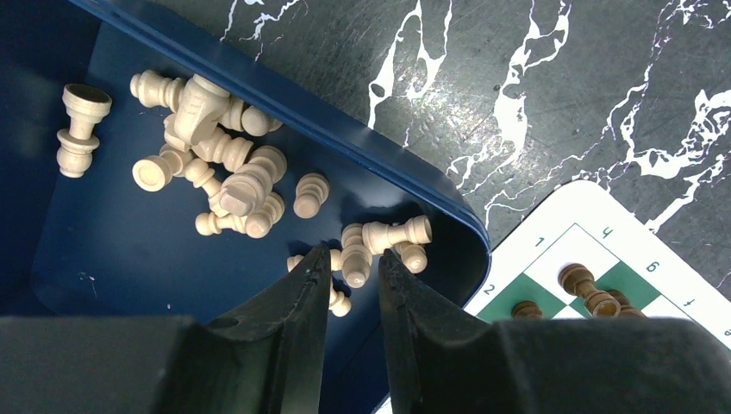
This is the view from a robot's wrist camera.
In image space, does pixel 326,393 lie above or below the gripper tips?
below

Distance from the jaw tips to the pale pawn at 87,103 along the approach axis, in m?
0.050 meters

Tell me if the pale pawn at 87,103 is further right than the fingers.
nope

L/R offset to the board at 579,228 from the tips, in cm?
right by 11.8 centimeters

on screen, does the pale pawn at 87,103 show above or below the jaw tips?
above

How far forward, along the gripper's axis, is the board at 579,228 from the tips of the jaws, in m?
0.035 meters

